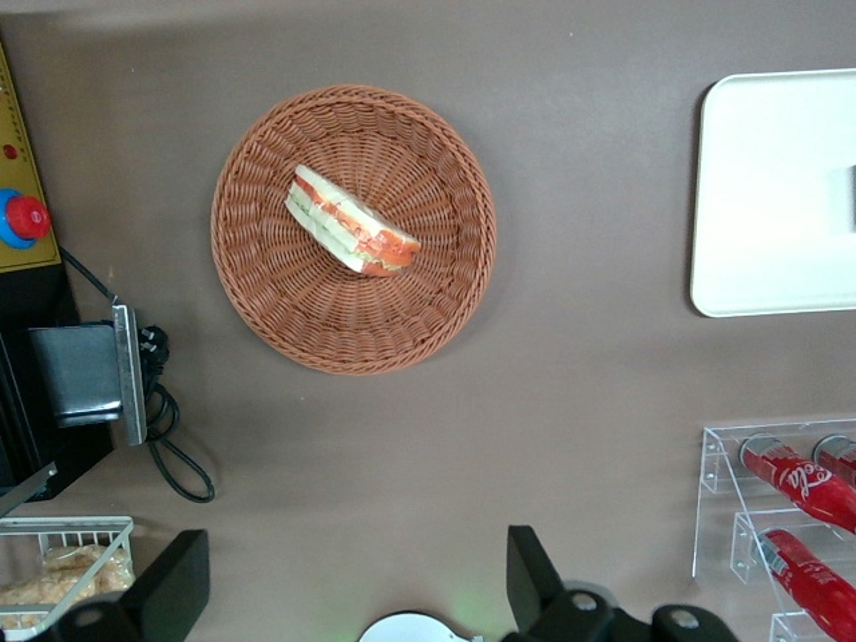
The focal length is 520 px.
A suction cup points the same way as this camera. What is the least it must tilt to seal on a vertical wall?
80 degrees
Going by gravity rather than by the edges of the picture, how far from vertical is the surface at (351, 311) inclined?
78 degrees
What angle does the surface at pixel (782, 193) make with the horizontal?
1 degree
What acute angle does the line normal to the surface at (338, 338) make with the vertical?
48 degrees
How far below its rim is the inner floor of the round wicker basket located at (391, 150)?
5.3cm
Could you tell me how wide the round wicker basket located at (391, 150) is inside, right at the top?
27.3cm
